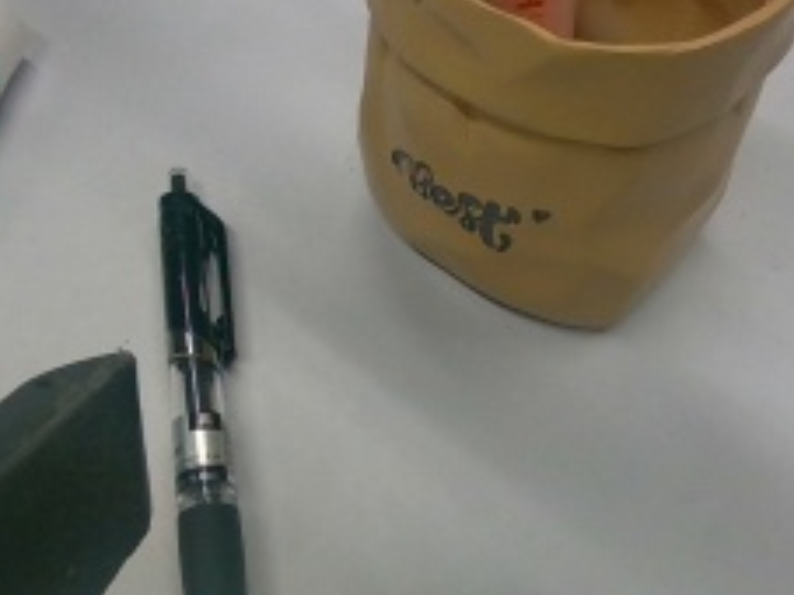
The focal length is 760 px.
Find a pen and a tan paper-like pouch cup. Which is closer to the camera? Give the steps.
Pen: at (194, 243), depth: about 18.3 cm
Tan paper-like pouch cup: at (550, 145), depth: about 12.8 cm
Depths: 12.8 < 18.3
Closer: tan paper-like pouch cup
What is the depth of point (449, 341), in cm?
17.4
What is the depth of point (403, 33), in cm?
13.1
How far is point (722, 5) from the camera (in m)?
0.153
